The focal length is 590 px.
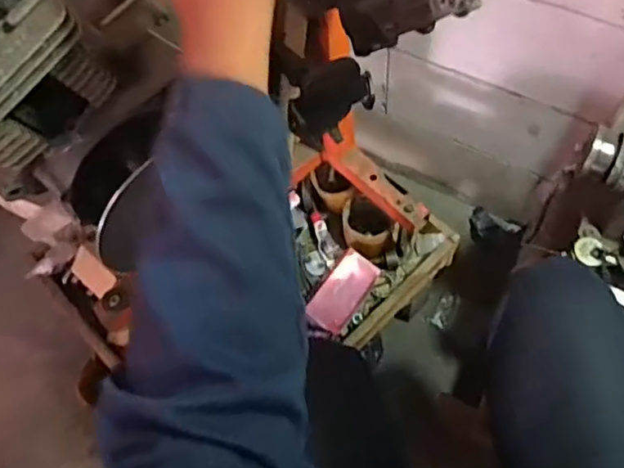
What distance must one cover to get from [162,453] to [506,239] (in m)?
1.11

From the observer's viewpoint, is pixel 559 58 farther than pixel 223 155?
Yes

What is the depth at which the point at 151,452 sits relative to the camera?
307 millimetres

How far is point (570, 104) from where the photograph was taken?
35.94 inches

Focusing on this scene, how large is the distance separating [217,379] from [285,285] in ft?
0.21

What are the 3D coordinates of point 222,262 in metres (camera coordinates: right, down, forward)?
(-0.047, 0.014, 0.328)

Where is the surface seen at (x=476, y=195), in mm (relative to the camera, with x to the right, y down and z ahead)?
(380, -90, 1326)

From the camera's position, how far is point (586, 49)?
813mm

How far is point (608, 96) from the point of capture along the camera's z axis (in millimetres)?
853

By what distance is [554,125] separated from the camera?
970mm

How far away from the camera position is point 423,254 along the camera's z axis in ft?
3.33

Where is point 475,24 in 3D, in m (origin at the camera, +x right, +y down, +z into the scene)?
(0.256, -0.326, 0.875)

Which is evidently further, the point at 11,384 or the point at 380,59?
the point at 11,384

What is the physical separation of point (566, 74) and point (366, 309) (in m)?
0.49

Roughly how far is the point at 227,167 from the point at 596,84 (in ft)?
2.40

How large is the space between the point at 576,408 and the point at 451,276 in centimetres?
69.8

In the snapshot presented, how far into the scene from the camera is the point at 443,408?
1.02 m

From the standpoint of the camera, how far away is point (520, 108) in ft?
3.27

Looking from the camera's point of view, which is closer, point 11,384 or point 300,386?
point 300,386

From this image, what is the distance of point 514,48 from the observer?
2.890ft

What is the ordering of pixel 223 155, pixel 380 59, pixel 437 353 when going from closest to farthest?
pixel 223 155
pixel 380 59
pixel 437 353

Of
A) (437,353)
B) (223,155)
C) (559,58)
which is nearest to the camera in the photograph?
(223,155)

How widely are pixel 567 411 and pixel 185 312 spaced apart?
1.510 ft
